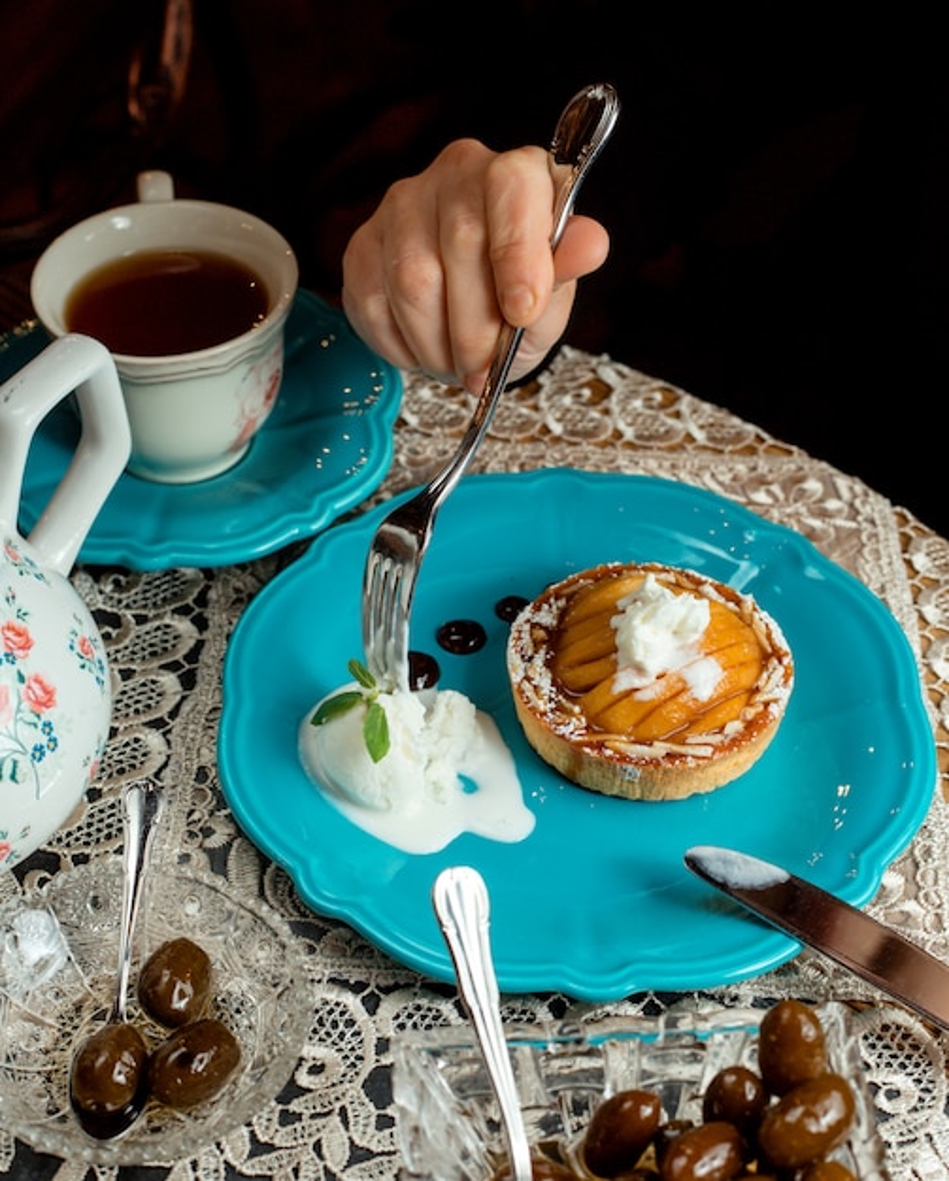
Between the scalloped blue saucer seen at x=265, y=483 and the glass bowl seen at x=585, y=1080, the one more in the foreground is the glass bowl.
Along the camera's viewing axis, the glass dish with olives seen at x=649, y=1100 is 54.0 cm out.
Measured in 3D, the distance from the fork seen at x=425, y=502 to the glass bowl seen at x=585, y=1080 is 23.1 cm.
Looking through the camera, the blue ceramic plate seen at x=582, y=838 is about 67.0 cm away.
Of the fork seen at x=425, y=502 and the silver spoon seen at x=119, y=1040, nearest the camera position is the silver spoon.
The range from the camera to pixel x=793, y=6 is 105.0 cm.
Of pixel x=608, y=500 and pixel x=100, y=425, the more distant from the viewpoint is pixel x=608, y=500.
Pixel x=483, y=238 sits 72.6 cm from the camera.
